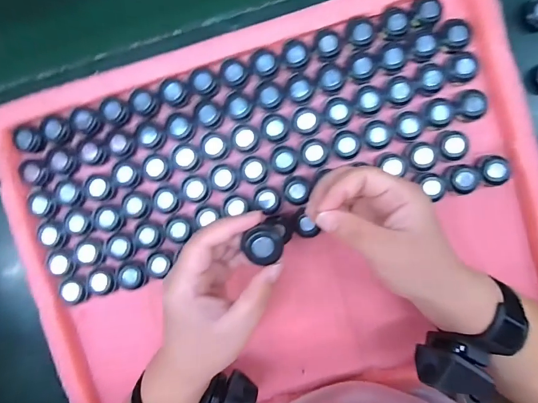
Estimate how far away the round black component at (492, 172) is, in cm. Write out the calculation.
Endpoints: (478, 169), (510, 169)
True size ≈ 3.0 cm
Size in the image = 510 − 478 = 32 px
Focal length ≈ 340 px
Depth = focal length × true size / size in the image = 340 × 3.0 / 32 = 31.9 cm
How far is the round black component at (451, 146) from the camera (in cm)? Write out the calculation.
Endpoints: (438, 146), (468, 146)
True size ≈ 2.8 cm
Size in the image = 468 − 438 = 30 px
Depth = focal length × true size / size in the image = 340 × 2.8 / 30 = 31.7 cm
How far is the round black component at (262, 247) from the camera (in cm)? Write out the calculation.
Endpoints: (241, 244), (284, 244)
True size ≈ 3.0 cm
Size in the image = 284 − 241 = 43 px
Depth = focal length × true size / size in the image = 340 × 3.0 / 43 = 23.7 cm
